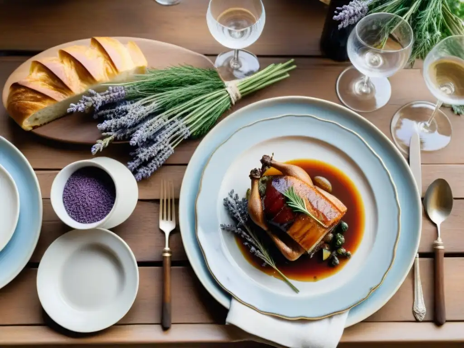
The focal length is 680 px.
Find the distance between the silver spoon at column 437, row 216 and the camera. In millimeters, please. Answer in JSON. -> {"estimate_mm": 915}
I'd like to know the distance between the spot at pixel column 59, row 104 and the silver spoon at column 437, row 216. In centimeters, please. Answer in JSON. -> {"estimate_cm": 53.5}
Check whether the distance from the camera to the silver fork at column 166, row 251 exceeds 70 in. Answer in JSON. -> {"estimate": false}
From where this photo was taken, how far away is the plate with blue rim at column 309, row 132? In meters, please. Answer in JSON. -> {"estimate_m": 0.925}
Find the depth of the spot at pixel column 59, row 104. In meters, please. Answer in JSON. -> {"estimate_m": 0.938}
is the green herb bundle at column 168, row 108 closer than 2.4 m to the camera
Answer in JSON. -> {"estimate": true}
